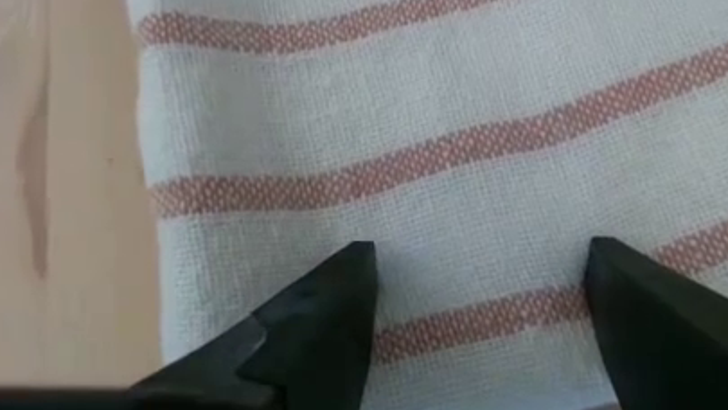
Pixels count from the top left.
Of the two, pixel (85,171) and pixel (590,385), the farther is pixel (85,171).
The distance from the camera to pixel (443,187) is 11 centimeters.
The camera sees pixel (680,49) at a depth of 11 centimeters.
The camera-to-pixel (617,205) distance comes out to 11 centimeters.
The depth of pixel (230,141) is 12 centimeters.
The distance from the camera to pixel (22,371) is 12 centimeters.
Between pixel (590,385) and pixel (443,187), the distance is 4 centimeters.
